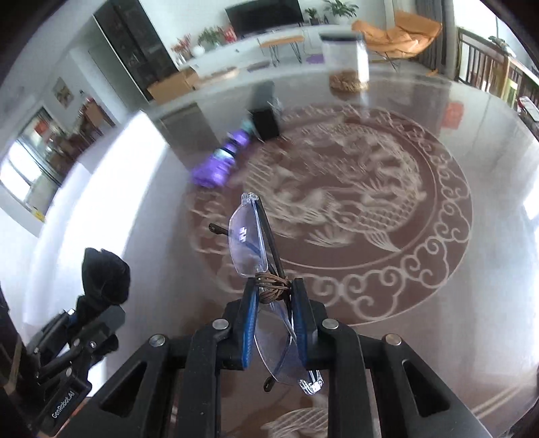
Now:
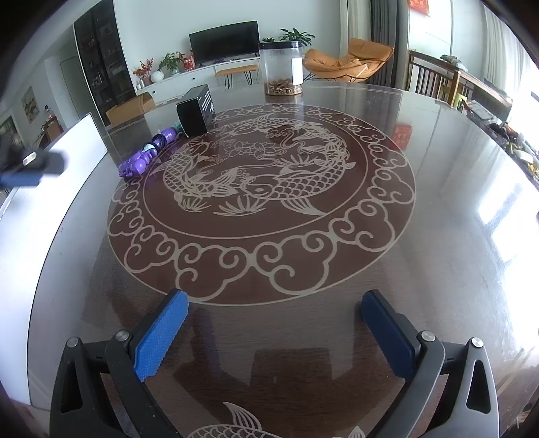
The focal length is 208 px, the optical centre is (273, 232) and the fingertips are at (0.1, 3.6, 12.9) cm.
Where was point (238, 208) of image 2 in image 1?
[328, 238]
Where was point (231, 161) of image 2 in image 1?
[315, 181]
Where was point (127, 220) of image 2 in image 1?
[213, 236]
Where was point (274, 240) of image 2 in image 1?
[359, 273]
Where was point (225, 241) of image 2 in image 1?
[318, 271]
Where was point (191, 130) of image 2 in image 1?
[265, 135]
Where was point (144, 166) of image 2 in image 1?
[223, 177]
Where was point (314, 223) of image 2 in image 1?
[390, 259]
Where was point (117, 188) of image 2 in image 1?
[193, 195]
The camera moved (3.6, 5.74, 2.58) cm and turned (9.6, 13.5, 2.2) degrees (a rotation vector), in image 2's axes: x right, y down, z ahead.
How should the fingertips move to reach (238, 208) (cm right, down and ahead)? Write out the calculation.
Same point in image 1: (328, 238)
Lens distortion: small
Corrected for the turn = (328, 238) rotated by (-9.6, -13.5, -2.2) degrees = (279, 272)
Shift in y = 272 − 208 = 64 px
Pixels from centre = 272 − 232 = 40 px
Depth = (focal length × move down − pixels from centre × move ahead) / shift = (208 × 5.74 − 40 × 2.58) / 64 = (1193.92 − 103.2) / 64 = 1090.72 / 64 = 17.0 cm
Right of the camera = (x − centre x) × depth / focal length = (238 − 273) × 17.0 / 208 = -2.9 cm
Down from the camera = (y − centre y) × depth / focal length = (208 − 232) × 17.0 / 208 = -2.0 cm
Offset = (right, down, depth) − fingertips = (-2.9, -2.0, 17.0) − (0.1, 3.6, 12.9) = (-3.0, -5.6, 4.1) cm
Between the fingers? no
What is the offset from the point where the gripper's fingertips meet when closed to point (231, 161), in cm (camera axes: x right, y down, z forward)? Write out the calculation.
Same point in image 1: (315, 181)
Lens distortion: small
Corrected for the turn = (315, 181) rotated by (-9.6, -13.5, -2.2) degrees = (264, 217)
Shift in y = 217 − 161 = 56 px
Pixels from centre = 217 − 232 = -15 px
Depth = (focal length × move down − pixels from centre × move ahead) / shift = (208 × 5.74 − (-15) × 2.58) / 56 = (1193.92 − (-38.7)) / 56 = 1232.62 / 56 = 22.0 cm
Right of the camera ≈ -4.7 cm
Down from the camera ≈ -7.9 cm
Offset = (right, down, depth) − fingertips = (-4.7, -7.9, 22.0) − (0.1, 3.6, 12.9) = (-4.8, -11.5, 9.1) cm
Between the fingers? no
